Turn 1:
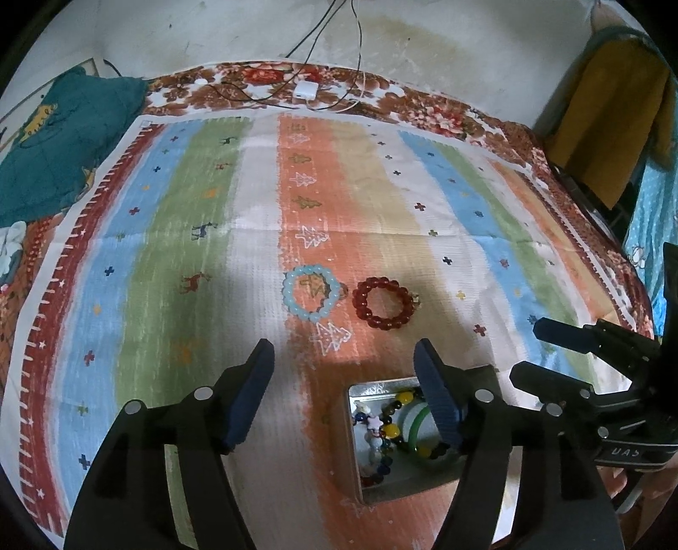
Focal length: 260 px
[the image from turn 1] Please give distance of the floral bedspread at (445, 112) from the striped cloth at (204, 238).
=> 94.5 cm
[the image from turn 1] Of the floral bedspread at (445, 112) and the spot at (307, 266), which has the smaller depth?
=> the spot at (307, 266)
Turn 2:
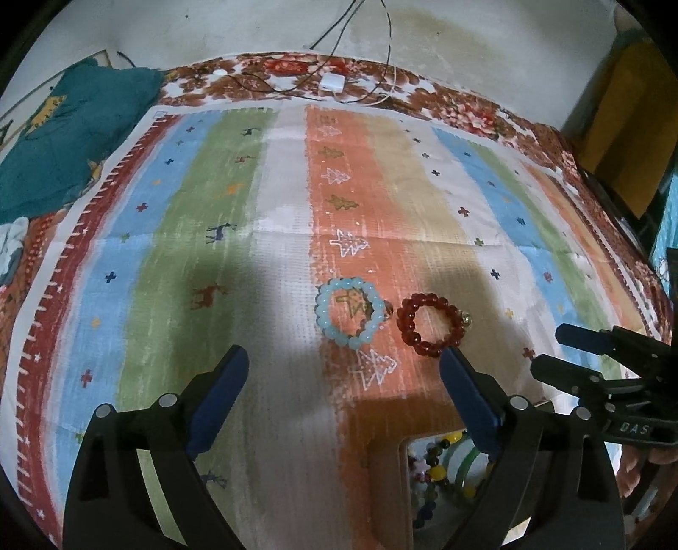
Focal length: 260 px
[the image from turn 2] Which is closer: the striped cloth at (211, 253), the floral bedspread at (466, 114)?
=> the striped cloth
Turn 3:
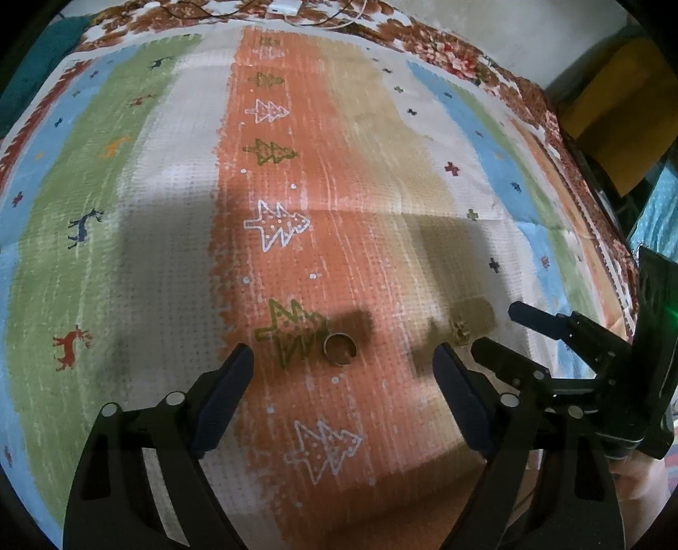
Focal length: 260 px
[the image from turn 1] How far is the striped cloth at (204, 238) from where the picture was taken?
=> 29.2 cm
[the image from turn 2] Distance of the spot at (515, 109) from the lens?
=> 78.9 cm
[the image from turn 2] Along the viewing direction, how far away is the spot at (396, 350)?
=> 22.5 cm
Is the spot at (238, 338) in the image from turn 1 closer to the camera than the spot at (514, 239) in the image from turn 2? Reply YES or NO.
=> YES
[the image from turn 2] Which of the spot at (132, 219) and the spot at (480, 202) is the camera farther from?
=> the spot at (480, 202)
